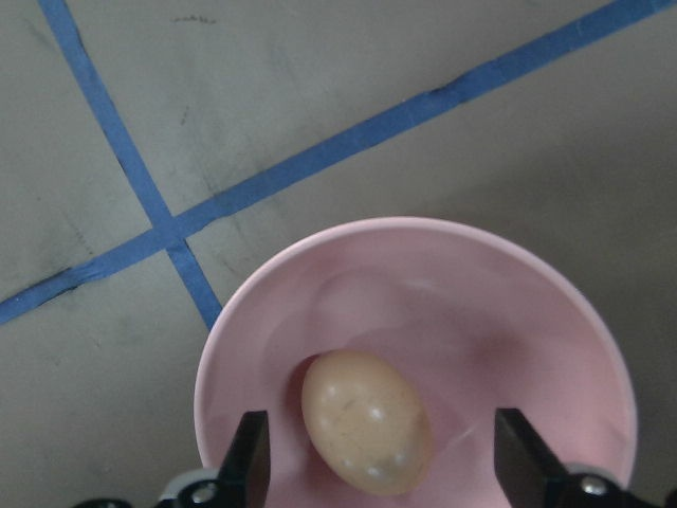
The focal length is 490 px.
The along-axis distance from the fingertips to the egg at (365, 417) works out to 1 centimetre.
